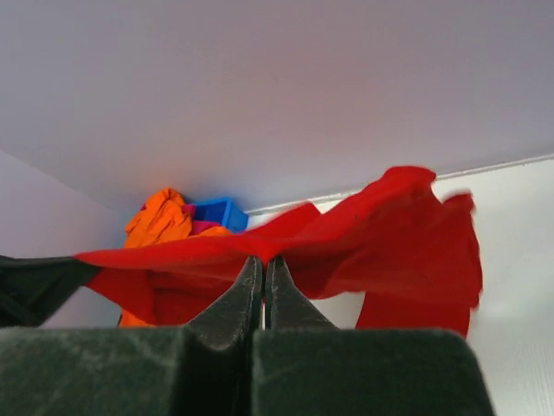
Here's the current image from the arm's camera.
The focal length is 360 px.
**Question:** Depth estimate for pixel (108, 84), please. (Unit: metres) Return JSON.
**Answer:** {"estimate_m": 0.617}

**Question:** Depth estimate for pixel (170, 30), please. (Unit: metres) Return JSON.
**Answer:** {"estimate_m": 0.511}

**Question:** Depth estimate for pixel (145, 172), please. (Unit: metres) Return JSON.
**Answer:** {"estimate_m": 0.842}

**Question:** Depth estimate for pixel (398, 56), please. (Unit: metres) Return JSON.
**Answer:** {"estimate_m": 0.498}

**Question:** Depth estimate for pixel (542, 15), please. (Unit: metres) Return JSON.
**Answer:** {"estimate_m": 0.425}

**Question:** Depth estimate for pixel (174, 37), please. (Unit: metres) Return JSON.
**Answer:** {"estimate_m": 0.521}

